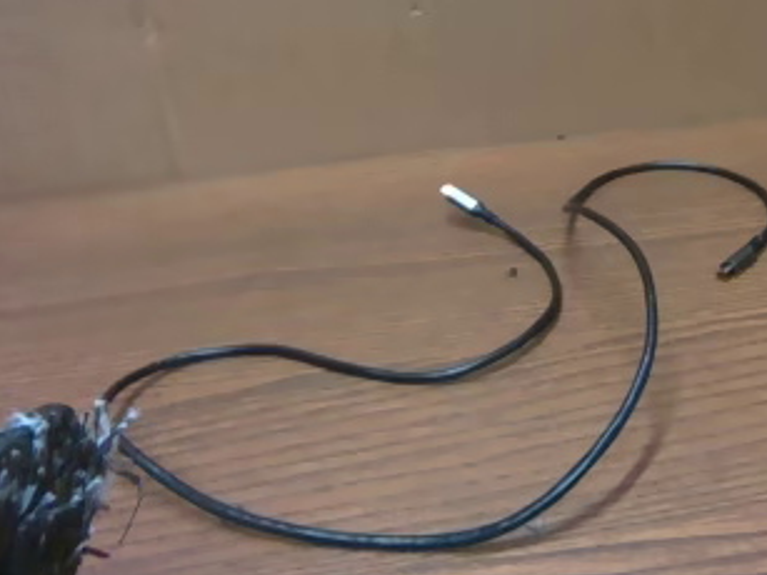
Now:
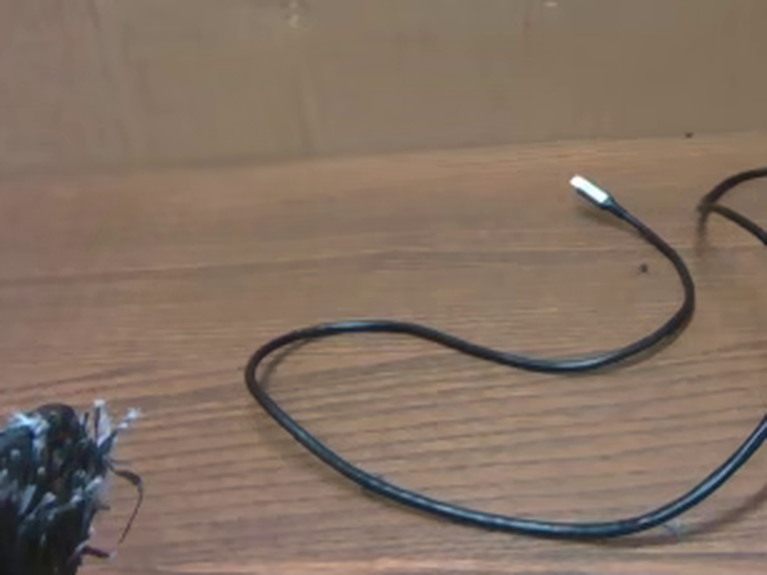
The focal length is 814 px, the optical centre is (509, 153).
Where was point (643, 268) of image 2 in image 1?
[512, 272]
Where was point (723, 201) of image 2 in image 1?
[590, 200]
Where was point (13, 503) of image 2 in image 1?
on the gripper
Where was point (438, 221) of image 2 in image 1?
[309, 237]
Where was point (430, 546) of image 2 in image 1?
[291, 572]
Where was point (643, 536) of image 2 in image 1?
[505, 539]
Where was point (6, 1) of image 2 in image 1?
out of view
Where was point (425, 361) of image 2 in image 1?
[292, 382]
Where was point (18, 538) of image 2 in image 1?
on the gripper
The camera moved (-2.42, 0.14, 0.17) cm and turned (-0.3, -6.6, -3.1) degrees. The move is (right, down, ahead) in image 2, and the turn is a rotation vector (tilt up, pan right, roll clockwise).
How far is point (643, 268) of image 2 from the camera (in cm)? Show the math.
Match in image 1: (512, 272)
Lens distortion: small
Without the rotation = (512, 272) rotated by (0.3, 6.6, 3.1) degrees = (600, 271)
Shift in x = 600 - 643 = -43 px
Pixels from centre = 600 - 509 = 91 px
Depth = (focal length * move right - pixels from centre * move ahead) / shift = (814 * (-2.42) - 91 * 0.17) / (-43) = (-1969.88 - 15.47) / (-43) = -1985.35 / (-43) = 46.2 cm
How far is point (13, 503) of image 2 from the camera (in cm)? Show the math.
Match in image 1: it moves with the camera, so can't triangulate
Depth by eye ~ 7.6 cm
